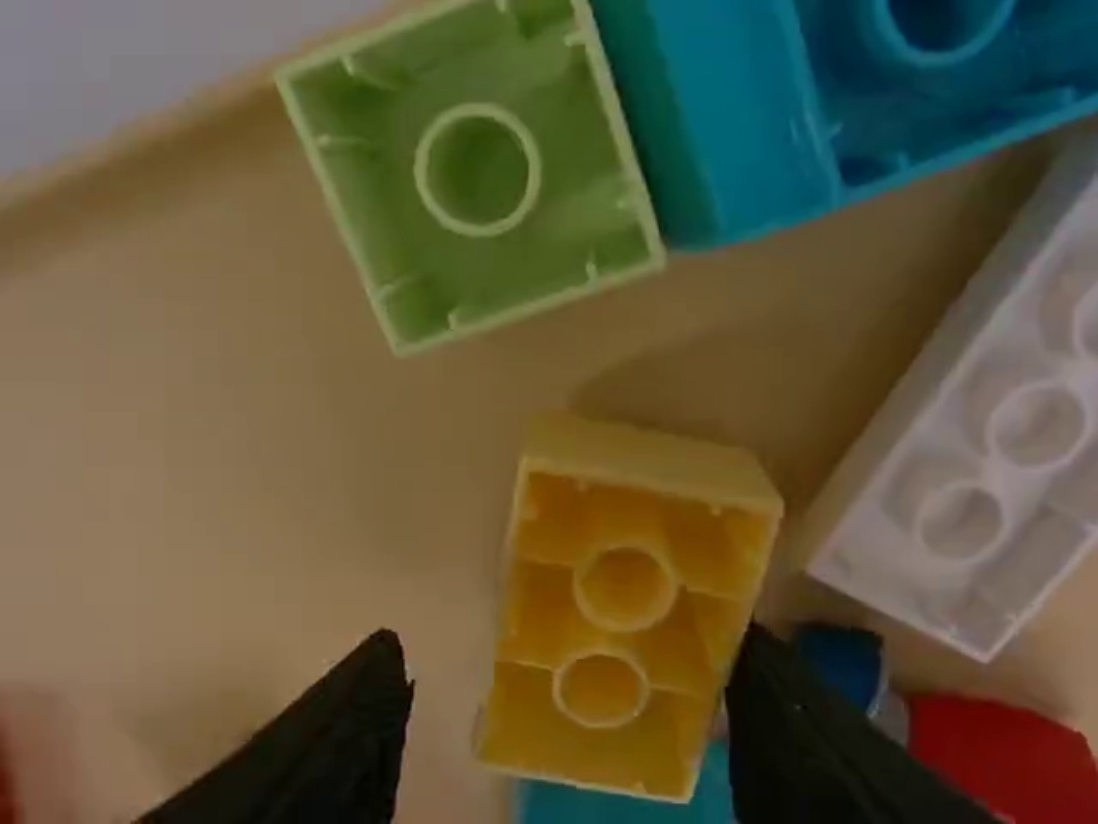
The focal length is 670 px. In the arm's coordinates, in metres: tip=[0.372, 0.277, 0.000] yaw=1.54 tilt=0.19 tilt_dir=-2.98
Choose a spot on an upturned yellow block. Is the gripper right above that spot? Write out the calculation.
Upturned yellow block: at (627, 587)
Going straight down, the gripper lands at: (567, 661)
Gap right in the picture ≈ 0.009 m
Gap up in the picture ≈ 0.014 m
Picture right, in the arm's axes = (cos(yaw), sin(yaw)) = (cos(1.54), sin(1.54)) = (0.031, 1.000)
Picture up, in the arm's axes = (-sin(yaw), cos(yaw)) = (-1.000, 0.031)
Move = gap right × picture right + gap up × picture up = 0.009 × (0.031, 1.000) + 0.014 × (-1.000, 0.031) = (-0.014, 0.009) m
New position = tip + move = (0.372, 0.277) + (-0.014, 0.009) = (0.358, 0.286) m
Distance to move = √((-0.014)² + 0.009²) = 0.017 m
Lined up (within 0.02 m)? 0.017 < 0.02, so yes
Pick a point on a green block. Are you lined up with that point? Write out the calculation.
Green block: at (477, 172)
Going straight down, the gripper lands at: (567, 661)
Gap right in the picture ≈ -0.010 m
Gap up in the picture ≈ 0.066 m
Picture right, in the arm's axes = (cos(yaw), sin(yaw)) = (cos(1.54), sin(1.54)) = (0.031, 1.000)
Picture up, in the arm's axes = (-sin(yaw), cos(yaw)) = (-1.000, 0.031)
Move = gap right × picture right + gap up × picture up = -0.010 × (0.031, 1.000) + 0.066 × (-1.000, 0.031) = (-0.066, -0.008) m
New position = tip + move = (0.372, 0.277) + (-0.066, -0.008) = (0.306, 0.269) m
Distance to move = √((-0.066)² + (-0.008)²) = 0.066 m
Lined up (within 0.02 m)? 0.066 ≥ 0.02, so no
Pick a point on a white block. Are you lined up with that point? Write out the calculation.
White block: at (995, 462)
Going straight down, the gripper lands at: (567, 661)
Gap right in the picture ≈ 0.058 m
Gap up in the picture ≈ 0.029 m
Picture right, in the arm's axes = (cos(yaw), sin(yaw)) = (cos(1.54), sin(1.54)) = (0.031, 1.000)
Picture up, in the arm's axes = (-sin(yaw), cos(yaw)) = (-1.000, 0.031)
Move = gap right × picture right + gap up × picture up = 0.058 × (0.031, 1.000) + 0.029 × (-1.000, 0.031) = (-0.027, 0.059) m
New position = tip + move = (0.372, 0.277) + (-0.027, 0.059) = (0.345, 0.336) m
Distance to move = √((-0.027)² + 0.059²) = 0.065 m
Lined up (within 0.02 m)? 0.065 ≥ 0.02, so no
